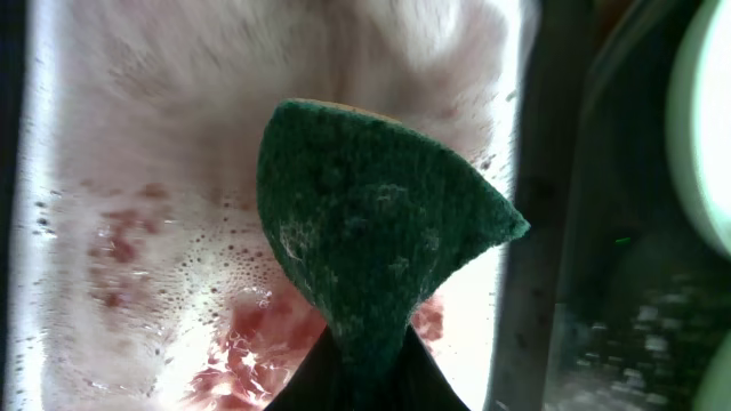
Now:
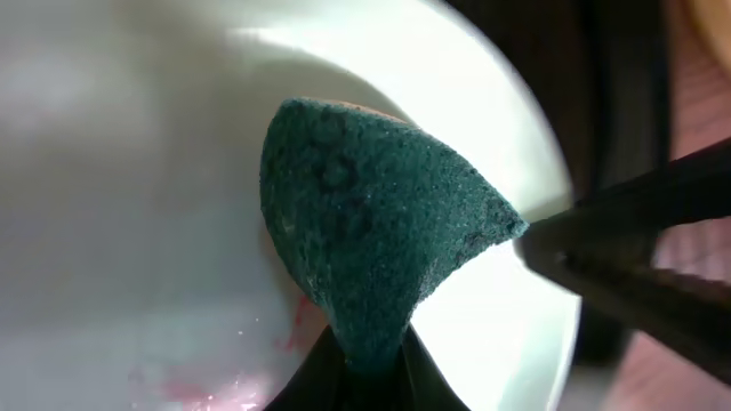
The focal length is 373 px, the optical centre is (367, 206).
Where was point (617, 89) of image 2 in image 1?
out of view
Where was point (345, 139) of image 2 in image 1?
moved
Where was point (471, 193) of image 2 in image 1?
moved
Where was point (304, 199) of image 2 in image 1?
moved
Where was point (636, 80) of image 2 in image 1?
out of view
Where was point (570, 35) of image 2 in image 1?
out of view
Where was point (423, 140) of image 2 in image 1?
moved
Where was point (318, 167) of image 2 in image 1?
moved
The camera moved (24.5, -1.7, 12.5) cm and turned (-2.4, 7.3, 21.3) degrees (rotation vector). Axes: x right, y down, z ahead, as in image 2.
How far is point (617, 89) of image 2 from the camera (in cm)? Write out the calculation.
In image 1: out of view, so can't triangulate
Depth by eye ≈ 18.3 cm
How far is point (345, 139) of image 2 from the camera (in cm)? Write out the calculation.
In image 1: it moved, so can't triangulate
Depth by eye ≈ 8.1 cm
